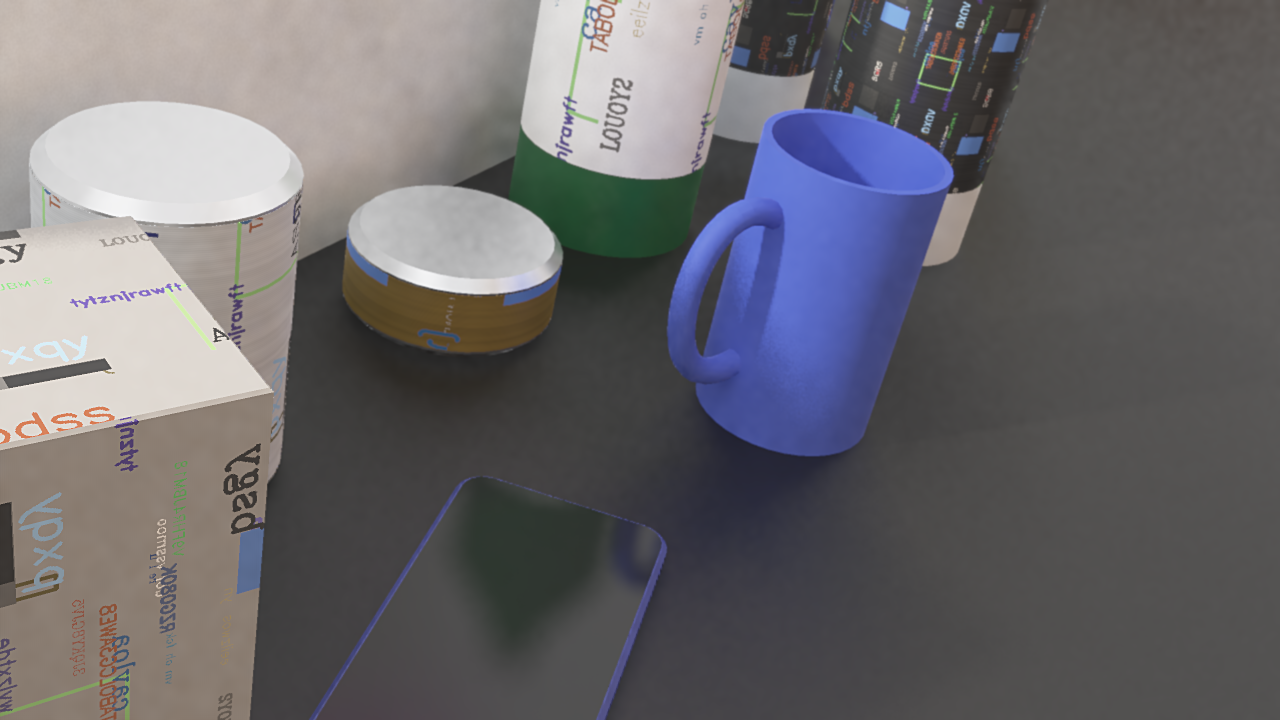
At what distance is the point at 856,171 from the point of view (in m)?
0.54

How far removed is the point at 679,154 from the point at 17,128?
0.940 feet

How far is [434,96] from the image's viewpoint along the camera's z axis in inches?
24.31

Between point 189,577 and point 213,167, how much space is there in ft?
0.46

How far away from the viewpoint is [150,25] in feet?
1.48

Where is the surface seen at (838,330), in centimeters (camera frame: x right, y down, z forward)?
(7.1, -1.1, 50.0)

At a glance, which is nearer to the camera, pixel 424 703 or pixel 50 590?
pixel 50 590

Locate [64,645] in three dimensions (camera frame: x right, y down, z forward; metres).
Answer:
(-0.118, 0.059, 0.287)

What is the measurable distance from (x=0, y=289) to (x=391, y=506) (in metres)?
0.18

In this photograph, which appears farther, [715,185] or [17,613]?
[715,185]

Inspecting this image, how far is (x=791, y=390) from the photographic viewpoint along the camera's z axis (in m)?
0.51

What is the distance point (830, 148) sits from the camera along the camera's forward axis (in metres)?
0.53

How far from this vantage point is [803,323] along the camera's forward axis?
1.639 feet

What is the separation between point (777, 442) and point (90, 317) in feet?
0.95

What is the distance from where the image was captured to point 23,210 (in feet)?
1.43

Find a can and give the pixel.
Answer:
(451, 270)

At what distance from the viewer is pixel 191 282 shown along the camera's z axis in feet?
1.25
